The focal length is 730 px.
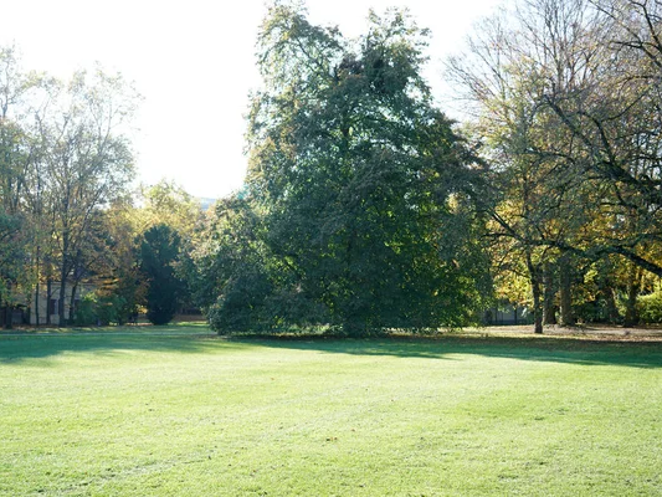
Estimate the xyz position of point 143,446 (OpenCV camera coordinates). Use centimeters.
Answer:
(-201, 213, 784)

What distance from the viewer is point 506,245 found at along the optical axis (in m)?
31.4

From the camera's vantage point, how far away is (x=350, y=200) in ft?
105

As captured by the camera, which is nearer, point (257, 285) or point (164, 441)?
point (164, 441)

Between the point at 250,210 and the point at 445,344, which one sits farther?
the point at 250,210

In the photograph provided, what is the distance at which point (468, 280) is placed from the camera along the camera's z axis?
3449cm

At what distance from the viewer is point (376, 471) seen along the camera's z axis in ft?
22.7

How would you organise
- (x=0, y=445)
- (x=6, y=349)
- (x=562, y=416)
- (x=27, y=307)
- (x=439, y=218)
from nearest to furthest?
(x=0, y=445) → (x=562, y=416) → (x=6, y=349) → (x=439, y=218) → (x=27, y=307)

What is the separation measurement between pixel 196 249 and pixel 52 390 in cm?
2505

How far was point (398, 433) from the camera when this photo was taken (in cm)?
864

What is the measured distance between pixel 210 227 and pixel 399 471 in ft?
98.4

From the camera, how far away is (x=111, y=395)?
38.4 feet

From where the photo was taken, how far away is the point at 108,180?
52.3 meters

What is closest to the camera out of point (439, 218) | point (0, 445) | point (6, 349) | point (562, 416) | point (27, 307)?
point (0, 445)

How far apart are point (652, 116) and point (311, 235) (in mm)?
14696

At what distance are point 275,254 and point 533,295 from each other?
41.6 feet

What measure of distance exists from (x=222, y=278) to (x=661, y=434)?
28008mm

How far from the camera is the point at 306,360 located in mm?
19364

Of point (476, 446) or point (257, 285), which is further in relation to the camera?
point (257, 285)

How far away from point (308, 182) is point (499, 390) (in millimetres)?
21661

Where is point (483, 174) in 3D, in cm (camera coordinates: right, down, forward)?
(661, -320, 3145)

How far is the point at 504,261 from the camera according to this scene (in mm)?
32392

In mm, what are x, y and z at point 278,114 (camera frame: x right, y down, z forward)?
(-2524, -6464, 35266)
